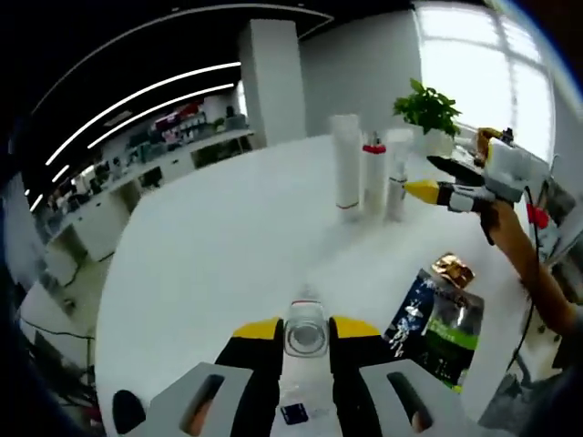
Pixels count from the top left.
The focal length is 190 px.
- What's the z-distance of pixel column 208, row 126 from the camera?
- approx. 3.76 m
- Report the depth value at pixel column 246, row 311.
- approx. 0.22 m
- How far away does pixel column 189, row 230 sit from the point where this was shot?
- approx. 0.39 m
- Find the distance between pixel column 189, row 230 and pixel column 208, row 126.
- approx. 4.63 m
- Could you estimate how far pixel column 311, row 145 is from the camera?
- approx. 0.91 m
